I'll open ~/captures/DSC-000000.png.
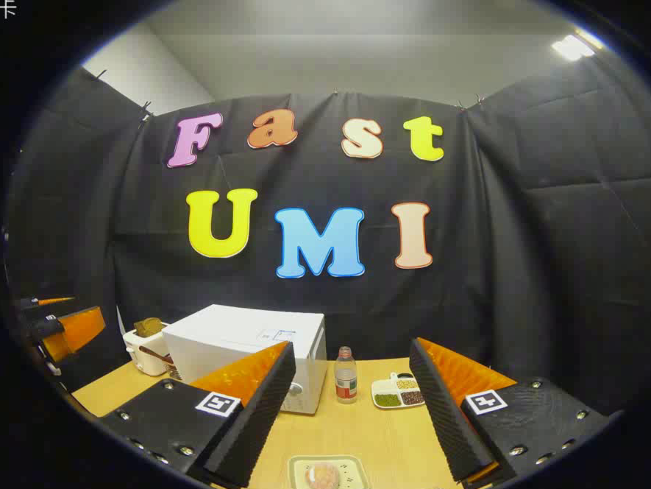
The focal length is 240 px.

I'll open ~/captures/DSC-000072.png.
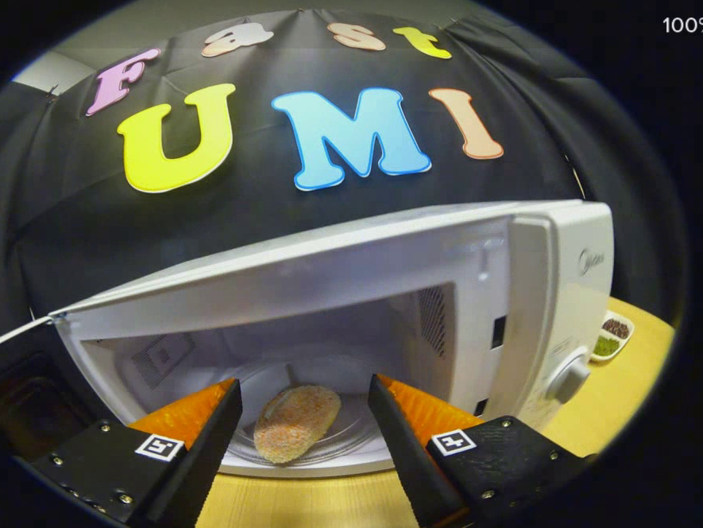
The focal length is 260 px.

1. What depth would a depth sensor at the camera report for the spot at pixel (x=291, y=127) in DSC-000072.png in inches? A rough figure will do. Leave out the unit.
19
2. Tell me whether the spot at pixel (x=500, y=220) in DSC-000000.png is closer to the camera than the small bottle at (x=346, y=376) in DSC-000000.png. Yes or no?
no
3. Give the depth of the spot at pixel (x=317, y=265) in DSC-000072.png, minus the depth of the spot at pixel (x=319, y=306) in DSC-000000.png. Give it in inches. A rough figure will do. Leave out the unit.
-31
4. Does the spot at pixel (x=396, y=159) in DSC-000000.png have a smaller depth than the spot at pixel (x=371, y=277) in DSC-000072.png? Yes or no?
no
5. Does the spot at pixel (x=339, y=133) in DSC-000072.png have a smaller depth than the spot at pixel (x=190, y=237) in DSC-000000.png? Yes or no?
yes
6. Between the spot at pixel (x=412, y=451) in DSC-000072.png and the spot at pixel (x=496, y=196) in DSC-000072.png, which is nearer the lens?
spot at pixel (x=412, y=451) in DSC-000072.png
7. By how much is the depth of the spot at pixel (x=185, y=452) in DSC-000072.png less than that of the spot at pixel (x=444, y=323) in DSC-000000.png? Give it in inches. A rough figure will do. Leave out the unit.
33
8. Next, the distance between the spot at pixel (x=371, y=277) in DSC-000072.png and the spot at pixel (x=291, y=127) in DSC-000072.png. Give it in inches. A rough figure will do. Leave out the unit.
21
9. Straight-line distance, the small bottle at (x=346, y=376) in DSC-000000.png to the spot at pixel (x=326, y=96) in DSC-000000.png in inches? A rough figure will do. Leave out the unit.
50
